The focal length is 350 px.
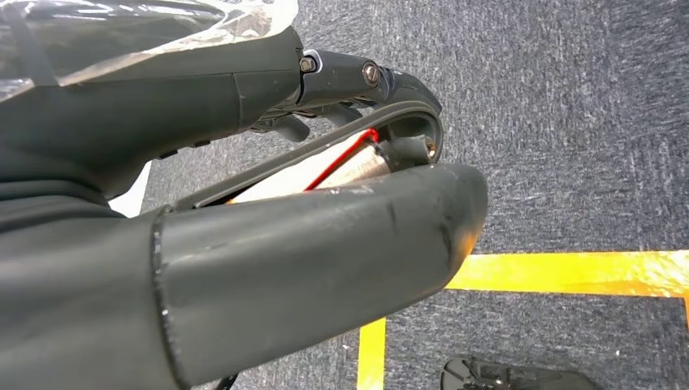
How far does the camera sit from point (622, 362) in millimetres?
427

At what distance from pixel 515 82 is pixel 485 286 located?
1.118ft

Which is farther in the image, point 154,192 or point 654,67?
point 154,192

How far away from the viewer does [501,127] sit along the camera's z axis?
584mm

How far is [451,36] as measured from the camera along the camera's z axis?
67.7 centimetres

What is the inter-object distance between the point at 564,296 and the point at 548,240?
0.260 feet

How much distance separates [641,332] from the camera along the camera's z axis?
425 mm

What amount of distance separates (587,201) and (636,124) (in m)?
0.122

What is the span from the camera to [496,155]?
0.580 m

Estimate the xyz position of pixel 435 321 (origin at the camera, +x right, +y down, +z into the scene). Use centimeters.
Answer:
(14.9, 21.2, 57.4)

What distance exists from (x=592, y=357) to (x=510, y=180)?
26.3cm

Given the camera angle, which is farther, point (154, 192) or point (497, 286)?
point (154, 192)

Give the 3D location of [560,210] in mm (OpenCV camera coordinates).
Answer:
(315, 27, 509)

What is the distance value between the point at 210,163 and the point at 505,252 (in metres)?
0.854

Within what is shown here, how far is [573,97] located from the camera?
531mm

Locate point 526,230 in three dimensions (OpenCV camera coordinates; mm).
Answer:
(276, 58, 529)

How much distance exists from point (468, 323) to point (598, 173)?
290 mm

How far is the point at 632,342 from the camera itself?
1.399 feet

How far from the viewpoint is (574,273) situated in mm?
482

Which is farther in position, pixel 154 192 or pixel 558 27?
pixel 154 192

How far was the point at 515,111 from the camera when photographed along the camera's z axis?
22.70 inches
